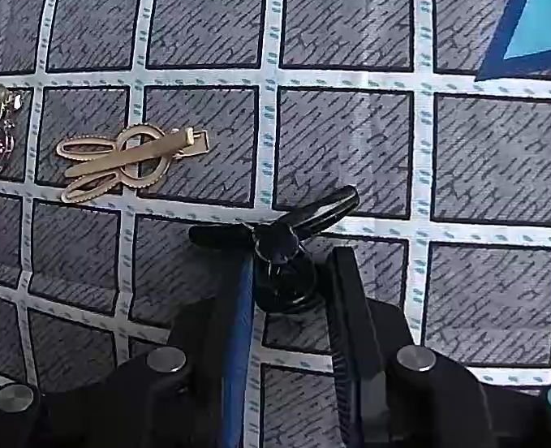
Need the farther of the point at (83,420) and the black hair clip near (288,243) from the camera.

black hair clip near (288,243)

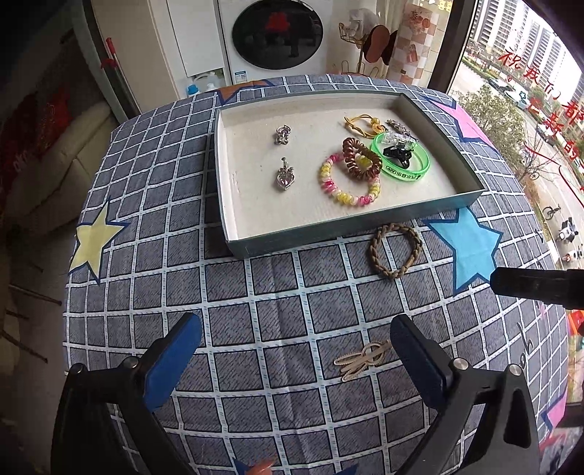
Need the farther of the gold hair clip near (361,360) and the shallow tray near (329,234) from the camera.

shallow tray

